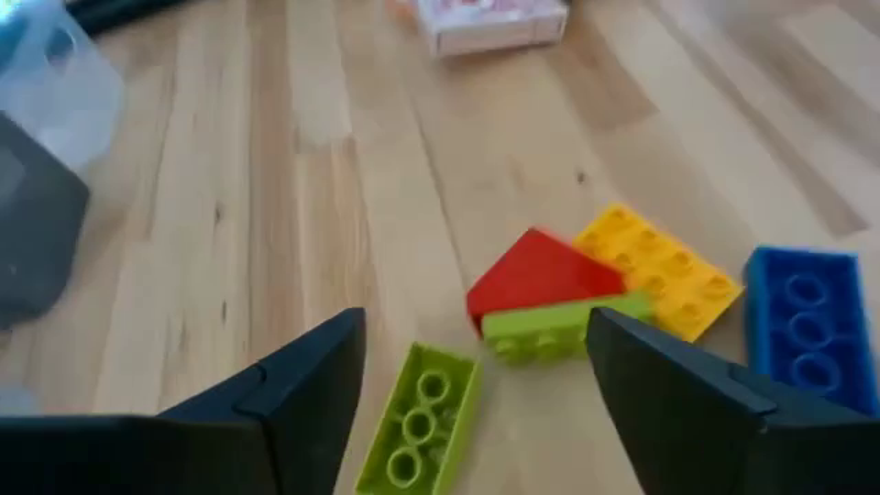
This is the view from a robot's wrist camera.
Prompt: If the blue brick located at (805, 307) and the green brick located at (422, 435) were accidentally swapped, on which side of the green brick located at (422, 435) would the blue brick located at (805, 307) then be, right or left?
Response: left

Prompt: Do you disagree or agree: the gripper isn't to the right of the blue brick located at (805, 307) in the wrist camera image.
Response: agree

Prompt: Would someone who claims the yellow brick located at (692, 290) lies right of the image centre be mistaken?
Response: no

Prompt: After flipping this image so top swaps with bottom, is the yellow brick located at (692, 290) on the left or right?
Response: right

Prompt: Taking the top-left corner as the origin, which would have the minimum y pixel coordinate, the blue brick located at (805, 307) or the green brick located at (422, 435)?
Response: the blue brick

